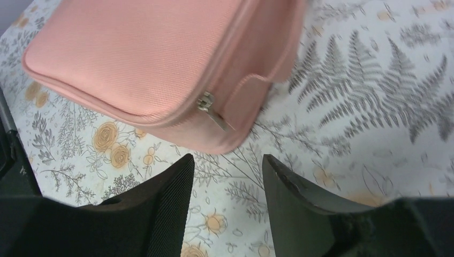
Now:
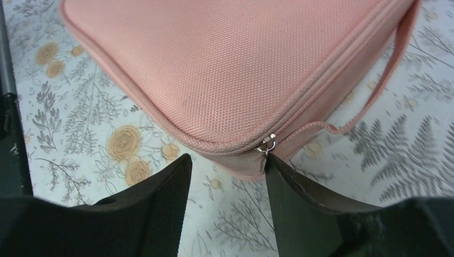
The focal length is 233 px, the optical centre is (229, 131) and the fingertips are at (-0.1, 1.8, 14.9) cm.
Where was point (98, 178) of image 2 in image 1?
[91, 170]
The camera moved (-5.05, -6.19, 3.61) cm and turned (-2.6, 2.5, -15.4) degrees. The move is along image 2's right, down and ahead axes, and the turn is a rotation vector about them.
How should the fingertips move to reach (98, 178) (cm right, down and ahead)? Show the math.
Same point in image 1: (91, 170)
Lens distortion: small
Without the rotation = (91, 170) rotated by (2.6, -2.5, 15.4) degrees = (73, 120)
Disparity in y = 120 - 178 = -58 px
Pixels from centre = 120 - 131 = -11 px
Depth = (focal length * move down - pixels from centre * move ahead) / disparity = (233 * (-6.19) - (-11) * 3.61) / (-58) = (-1442.27 - (-39.71)) / (-58) = -1402.56 / (-58) = 24.2 cm
Right of the camera ≈ -13.8 cm
Down from the camera ≈ 5.0 cm
Offset = (right, down, depth) - fingertips = (-13.8, 5.0, 24.2) - (-0.1, 1.8, 14.9) = (-13.7, 3.2, 9.3) cm
If I closed now, would that point be between the fingertips? no
